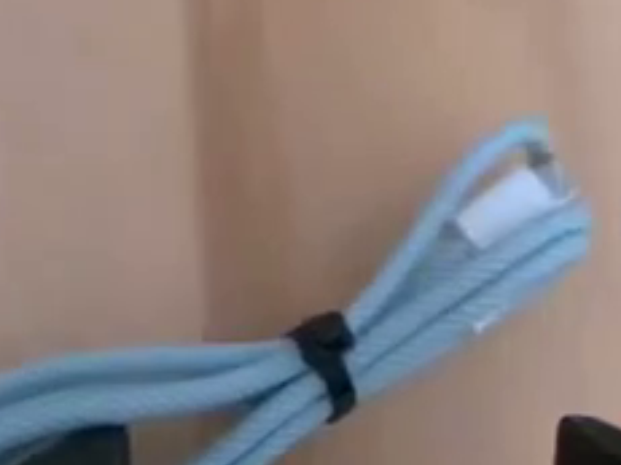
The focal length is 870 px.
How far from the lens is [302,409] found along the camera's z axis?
0.369 ft

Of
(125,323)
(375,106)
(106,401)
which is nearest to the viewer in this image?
(106,401)

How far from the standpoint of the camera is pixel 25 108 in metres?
0.13

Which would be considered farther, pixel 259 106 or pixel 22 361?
pixel 259 106

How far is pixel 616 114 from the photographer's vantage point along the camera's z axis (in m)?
0.16

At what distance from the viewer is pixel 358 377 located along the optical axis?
11.6 centimetres

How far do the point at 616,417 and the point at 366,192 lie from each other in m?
0.06

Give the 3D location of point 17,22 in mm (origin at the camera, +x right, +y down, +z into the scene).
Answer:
(-44, -31, 131)

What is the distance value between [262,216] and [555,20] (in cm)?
6.9

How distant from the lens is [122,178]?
130 mm

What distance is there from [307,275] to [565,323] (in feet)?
0.15

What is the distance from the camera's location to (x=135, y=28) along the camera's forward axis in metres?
0.14

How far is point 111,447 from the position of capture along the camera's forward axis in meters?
0.09

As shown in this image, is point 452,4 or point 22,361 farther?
point 452,4

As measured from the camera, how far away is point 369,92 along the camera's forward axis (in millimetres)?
147

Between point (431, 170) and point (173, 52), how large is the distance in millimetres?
46

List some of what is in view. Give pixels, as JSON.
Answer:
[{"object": "light blue-grey cable", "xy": [256, 385]}]

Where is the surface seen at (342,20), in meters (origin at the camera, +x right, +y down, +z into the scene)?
(0.005, -0.035, 0.149)
